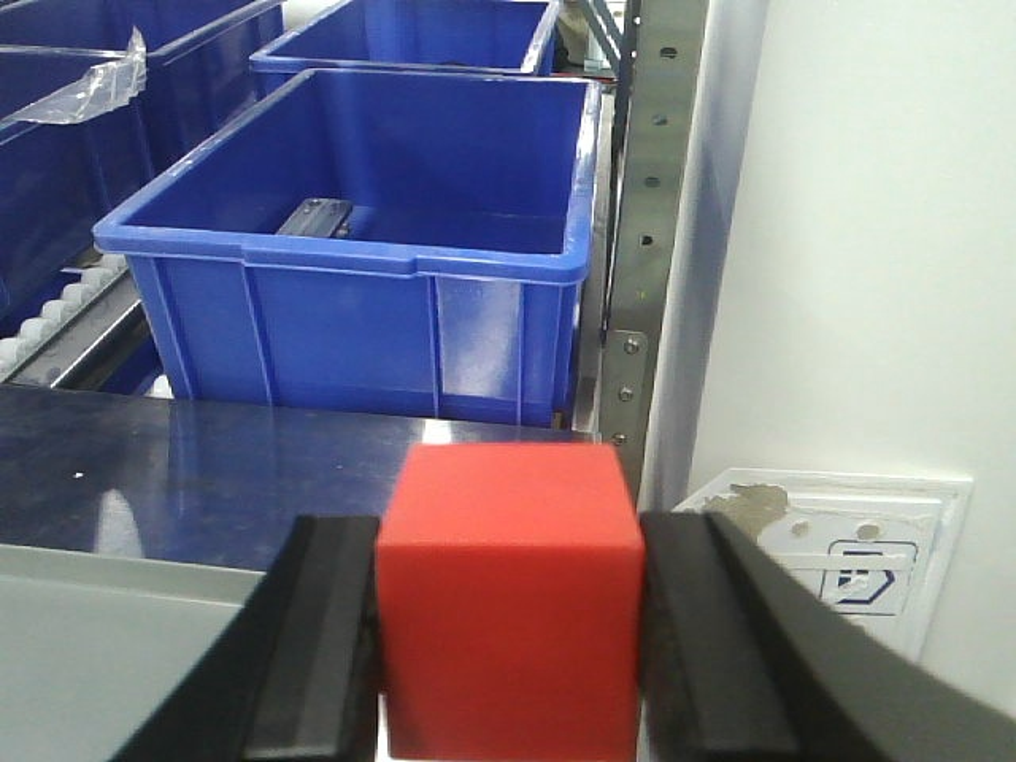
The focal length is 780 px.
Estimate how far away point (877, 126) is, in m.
0.69
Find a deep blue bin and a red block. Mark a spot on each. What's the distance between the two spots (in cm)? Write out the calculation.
Deep blue bin: pixel (438, 310), depth ≈ 56.6 cm
Red block: pixel (510, 543), depth ≈ 8.9 cm
Offset in the image plane ≈ 7.2 cm
Depth offset = 56.6 − 8.9 = 47.7 cm
Straight-line distance = √(offset in the image plane² + depth offset²) = √(7.2² + 47.7²) = 48.2 cm
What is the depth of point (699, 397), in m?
0.83
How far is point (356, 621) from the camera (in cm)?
8.6
